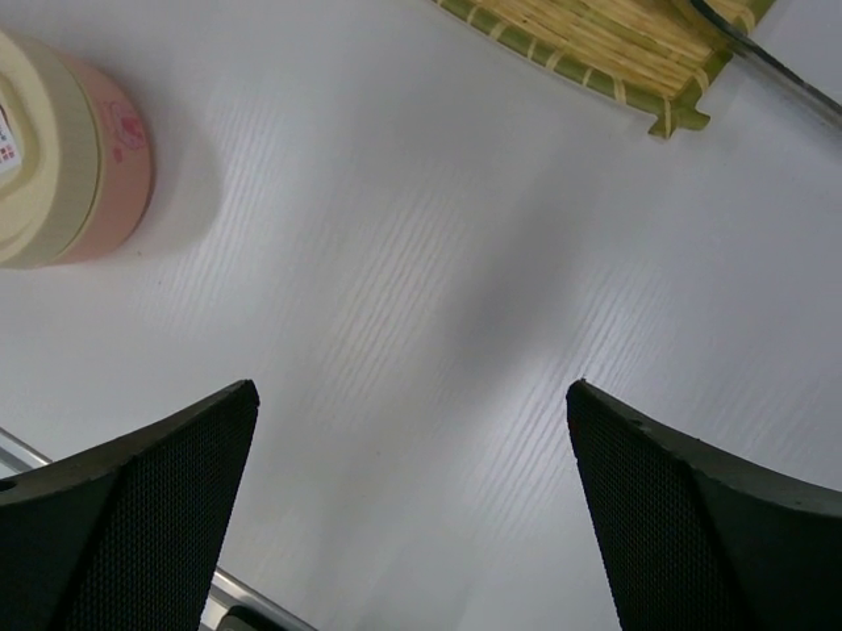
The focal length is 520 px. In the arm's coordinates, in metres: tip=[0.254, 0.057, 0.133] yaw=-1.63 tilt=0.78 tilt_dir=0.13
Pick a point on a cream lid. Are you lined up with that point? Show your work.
Cream lid: at (50, 171)
Spot straight below the gripper: (454, 332)
Error right in the image ≈ -0.178 m
Error up in the image ≈ 0.077 m
Image right, in the arm's axes = (cos(yaw), sin(yaw)) = (cos(-1.63), sin(-1.63)) = (-0.059, -0.998)
Image up, in the arm's axes = (-sin(yaw), cos(yaw)) = (0.998, -0.059)
Move = error right × image right + error up × image up = -0.178 × (-0.059, -0.998) + 0.077 × (0.998, -0.059) = (0.087, 0.173) m
Goal = tip + move = (0.254, 0.057) + (0.087, 0.173) = (0.341, 0.230) m
Distance to move = √(0.087² + 0.173²) = 0.194 m
Lined up (within 0.02 m)? 0.194 ≥ 0.02, so no
